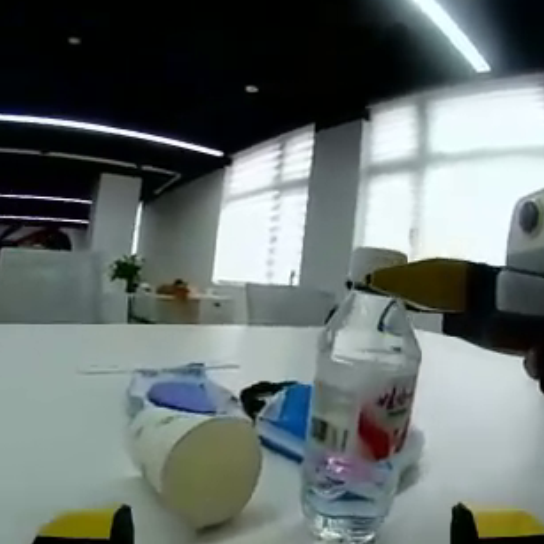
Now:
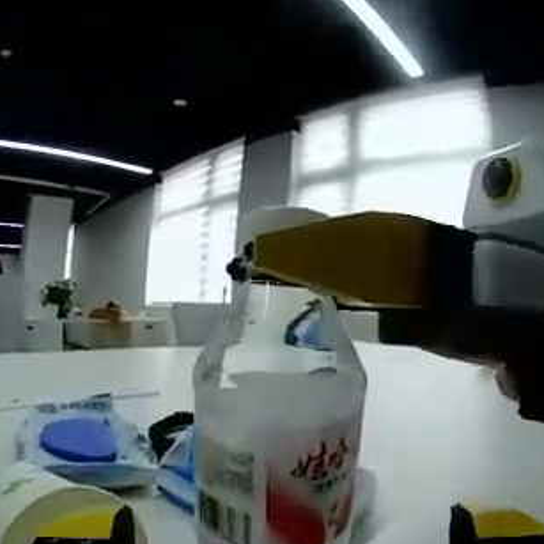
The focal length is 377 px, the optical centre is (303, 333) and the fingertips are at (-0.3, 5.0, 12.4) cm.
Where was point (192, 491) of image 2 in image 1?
[286, 434]
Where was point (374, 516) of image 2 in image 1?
[417, 468]
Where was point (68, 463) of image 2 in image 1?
[182, 413]
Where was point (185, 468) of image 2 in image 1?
[277, 421]
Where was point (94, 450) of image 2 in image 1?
[199, 406]
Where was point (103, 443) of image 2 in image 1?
[205, 401]
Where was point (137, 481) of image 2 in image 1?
[239, 429]
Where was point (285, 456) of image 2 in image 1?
[375, 392]
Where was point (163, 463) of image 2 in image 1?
[261, 416]
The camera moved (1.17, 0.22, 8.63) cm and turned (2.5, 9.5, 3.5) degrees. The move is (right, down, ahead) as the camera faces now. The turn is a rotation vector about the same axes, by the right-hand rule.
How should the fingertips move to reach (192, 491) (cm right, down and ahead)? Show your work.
Match in image 1: (286, 434)
Lens distortion: too large to triangulate
Depth by eye ≈ 23.6 cm
Right of the camera ≈ -7.7 cm
Down from the camera ≈ 10.9 cm
From the fingertips = (right, down, depth) - fingertips = (-7.7, 10.9, 23.6) - (-0.3, 5.0, 12.4) = (-7.4, 5.9, 11.2) cm
Between the fingers? no
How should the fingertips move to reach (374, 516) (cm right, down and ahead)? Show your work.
Match in image 1: (417, 468)
Lens distortion: too large to triangulate
Depth by eye ≈ 25.5 cm
Right of the camera ≈ 5.4 cm
Down from the camera ≈ 13.7 cm
From the fingertips = (right, down, depth) - fingertips = (5.4, 13.7, 25.5) - (-0.3, 5.0, 12.4) = (5.7, 8.7, 13.1) cm
Between the fingers? no
